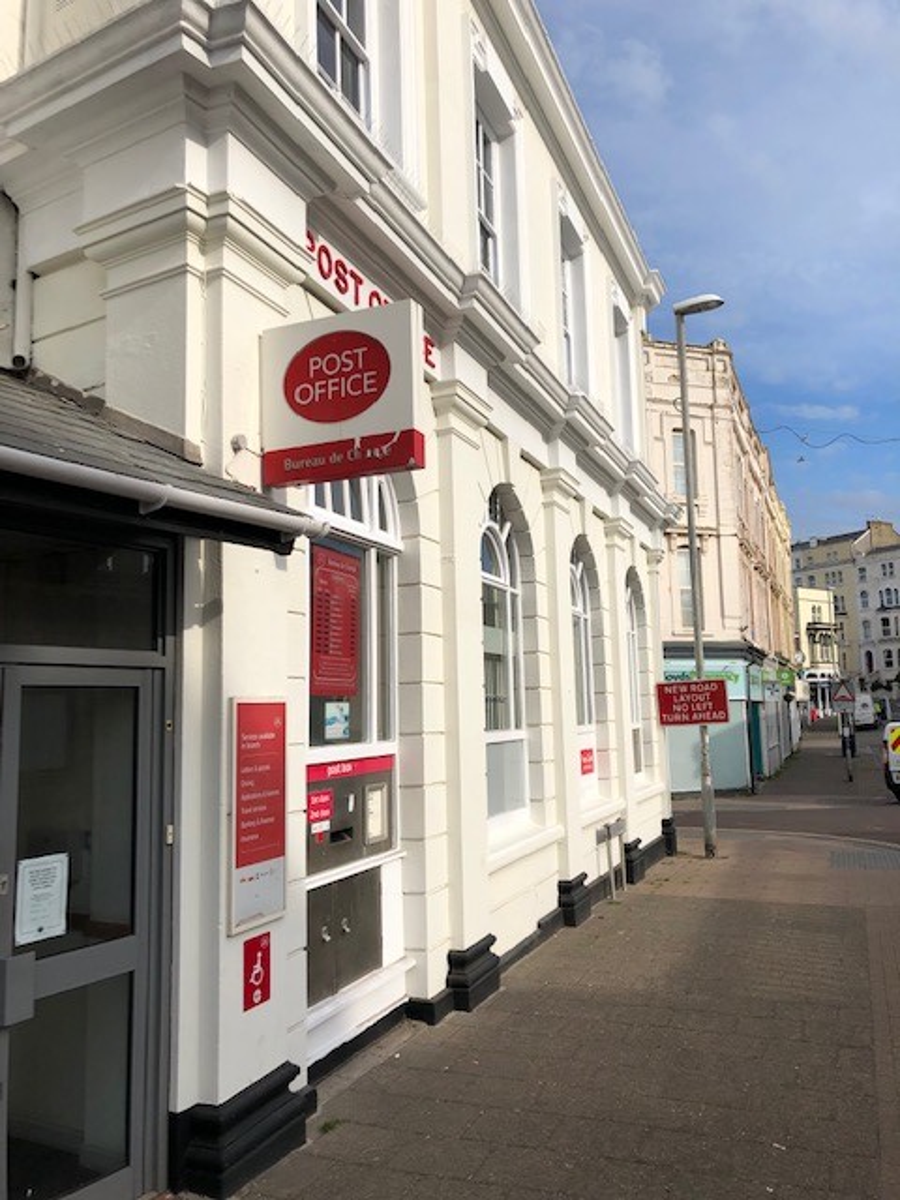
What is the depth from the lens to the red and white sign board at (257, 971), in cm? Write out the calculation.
Edge pixels: (257, 935), (257, 1008)
True span across the view ≈ 32.6 cm
Span in pixels = 1008 − 935 = 73 px
Focal length ≈ 920 px
Depth = focal length × true span ÷ span in pixels = 920 × 32.6 ÷ 73 = 410.8 cm
